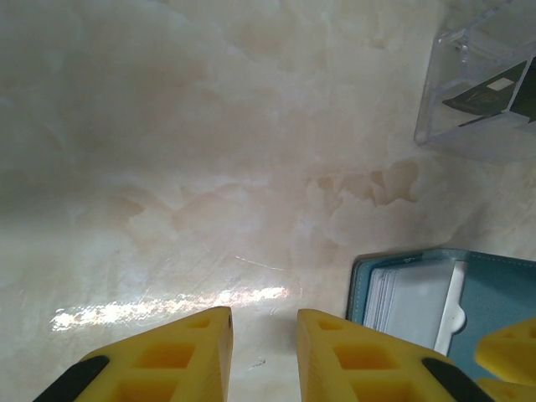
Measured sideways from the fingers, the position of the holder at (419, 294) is 10 cm to the right.
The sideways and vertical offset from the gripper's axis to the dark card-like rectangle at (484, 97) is 12 cm to the right and 5 cm up.
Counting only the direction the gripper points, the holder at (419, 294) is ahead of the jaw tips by 10 cm.
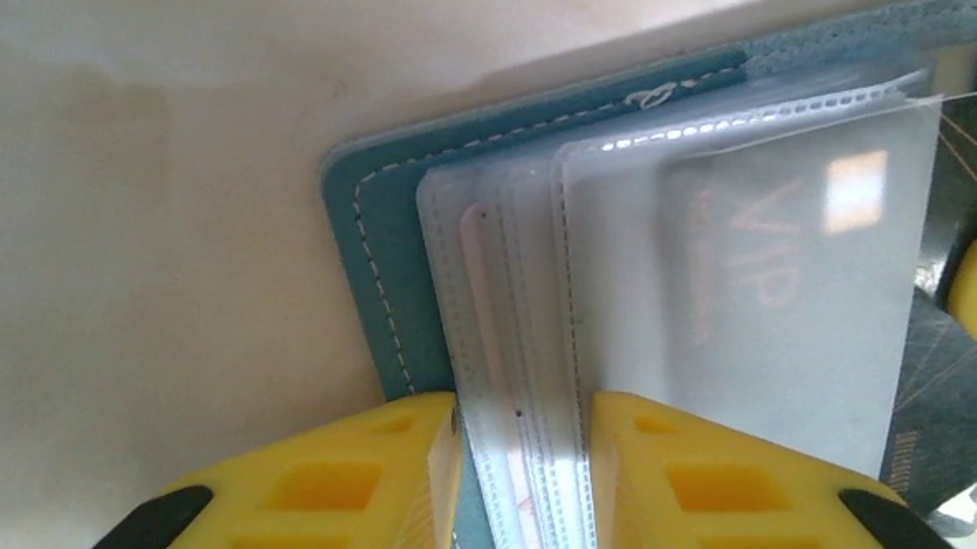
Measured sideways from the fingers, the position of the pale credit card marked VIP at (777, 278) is 4 cm to the right.
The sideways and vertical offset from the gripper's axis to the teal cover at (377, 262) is 2 cm to the left and 3 cm up.
